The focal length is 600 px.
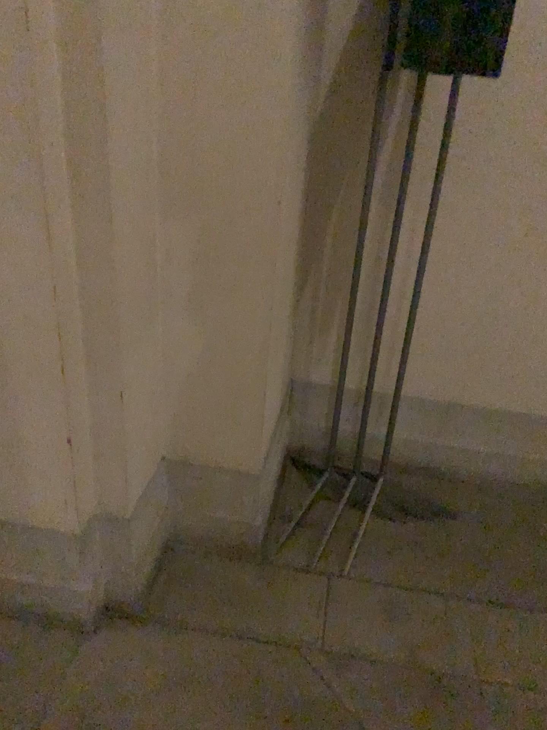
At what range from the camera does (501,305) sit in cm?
203

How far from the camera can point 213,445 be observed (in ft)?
5.74

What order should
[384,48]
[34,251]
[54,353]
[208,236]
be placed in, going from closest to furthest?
[34,251] < [54,353] < [208,236] < [384,48]

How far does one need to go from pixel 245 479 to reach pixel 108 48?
3.89 ft

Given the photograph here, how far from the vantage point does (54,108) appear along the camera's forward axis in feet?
3.60

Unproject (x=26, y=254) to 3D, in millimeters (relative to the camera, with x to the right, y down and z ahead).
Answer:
(-486, -203, 1188)

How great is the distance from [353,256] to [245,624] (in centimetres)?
120

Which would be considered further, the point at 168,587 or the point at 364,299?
the point at 364,299

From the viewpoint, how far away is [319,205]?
1984 millimetres

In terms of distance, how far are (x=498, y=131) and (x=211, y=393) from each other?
1.15m

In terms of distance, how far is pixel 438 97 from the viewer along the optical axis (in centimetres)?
181

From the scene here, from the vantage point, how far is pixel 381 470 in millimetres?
2123

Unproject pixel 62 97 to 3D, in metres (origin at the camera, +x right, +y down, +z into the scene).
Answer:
(-0.38, -0.47, 1.10)

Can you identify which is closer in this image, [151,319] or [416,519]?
[151,319]

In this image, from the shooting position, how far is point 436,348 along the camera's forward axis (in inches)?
84.4

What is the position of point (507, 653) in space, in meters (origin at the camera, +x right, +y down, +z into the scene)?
(0.66, 0.83, 1.69)

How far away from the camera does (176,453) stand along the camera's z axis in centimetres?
177

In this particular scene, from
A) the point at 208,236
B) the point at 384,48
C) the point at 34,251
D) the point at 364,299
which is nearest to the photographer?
the point at 34,251

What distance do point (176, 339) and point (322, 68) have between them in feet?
2.97

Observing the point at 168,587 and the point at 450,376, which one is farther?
the point at 450,376

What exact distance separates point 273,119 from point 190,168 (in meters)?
0.22

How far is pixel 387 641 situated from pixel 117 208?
1.36 meters

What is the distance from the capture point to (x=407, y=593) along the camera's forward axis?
6.09 feet
